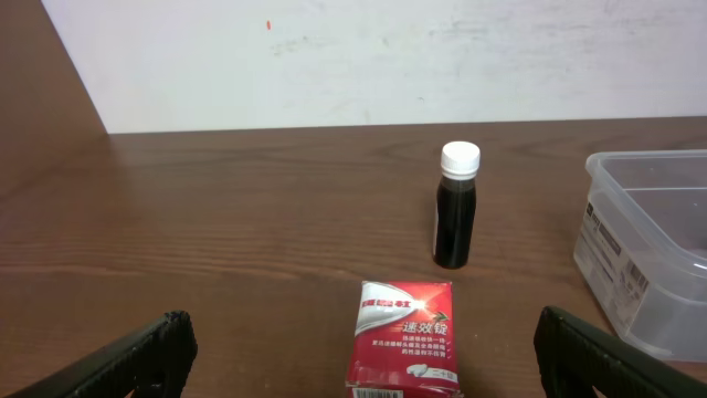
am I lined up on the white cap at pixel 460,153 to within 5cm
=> Nope
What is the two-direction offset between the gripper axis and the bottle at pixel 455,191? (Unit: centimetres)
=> right by 8.1, down by 4.9
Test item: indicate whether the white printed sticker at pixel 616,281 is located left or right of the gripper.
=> right
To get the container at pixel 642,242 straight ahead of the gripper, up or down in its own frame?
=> down
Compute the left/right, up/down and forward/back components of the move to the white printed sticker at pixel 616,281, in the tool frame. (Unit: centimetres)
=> right by 19.4, down by 9.8, forward by 14.0
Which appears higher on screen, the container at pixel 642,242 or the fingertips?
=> The container at pixel 642,242
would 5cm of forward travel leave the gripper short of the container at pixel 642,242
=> Yep
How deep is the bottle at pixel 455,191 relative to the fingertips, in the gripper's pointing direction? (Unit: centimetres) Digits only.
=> 19.1
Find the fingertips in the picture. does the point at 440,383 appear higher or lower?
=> Lower
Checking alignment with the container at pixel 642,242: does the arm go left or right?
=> right
